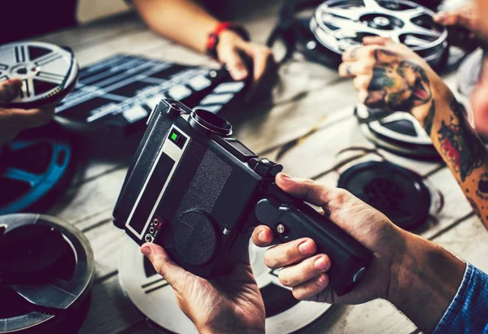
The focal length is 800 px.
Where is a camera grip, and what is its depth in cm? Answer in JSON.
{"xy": [322, 236], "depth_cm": 67.9}
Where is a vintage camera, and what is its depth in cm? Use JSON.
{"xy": [219, 199], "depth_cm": 72.2}
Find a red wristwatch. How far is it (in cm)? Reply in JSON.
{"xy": [217, 33], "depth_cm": 113.5}
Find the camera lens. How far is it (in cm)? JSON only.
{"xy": [209, 123], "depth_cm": 73.5}
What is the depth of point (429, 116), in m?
0.91
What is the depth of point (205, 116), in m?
0.74
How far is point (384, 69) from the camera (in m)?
0.92
